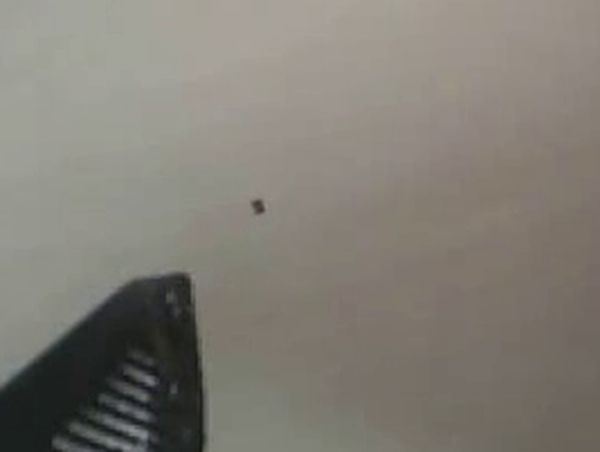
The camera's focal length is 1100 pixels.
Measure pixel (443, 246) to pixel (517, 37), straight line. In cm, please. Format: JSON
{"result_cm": 4.5}
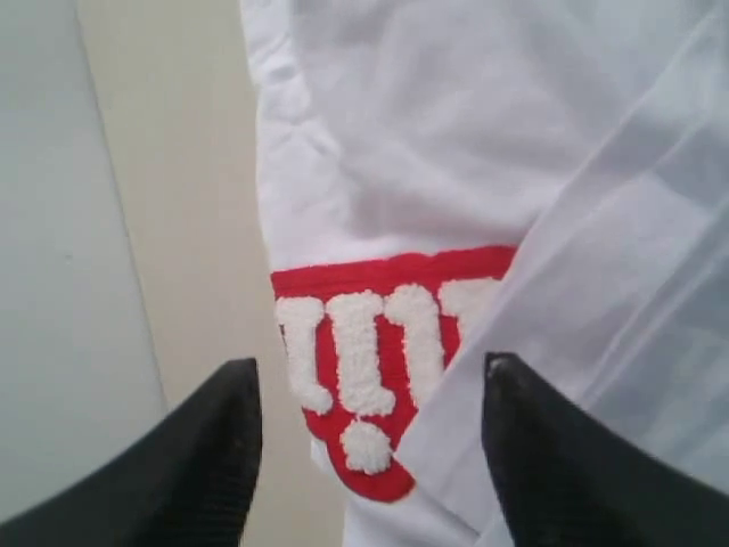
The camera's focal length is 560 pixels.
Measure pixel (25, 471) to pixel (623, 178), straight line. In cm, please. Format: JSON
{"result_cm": 38.2}
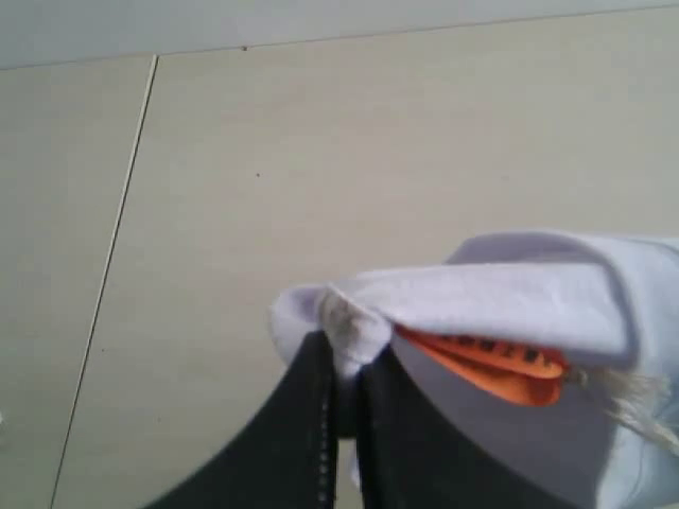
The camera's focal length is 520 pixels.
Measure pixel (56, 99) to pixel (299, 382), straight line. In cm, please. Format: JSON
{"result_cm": 72.5}
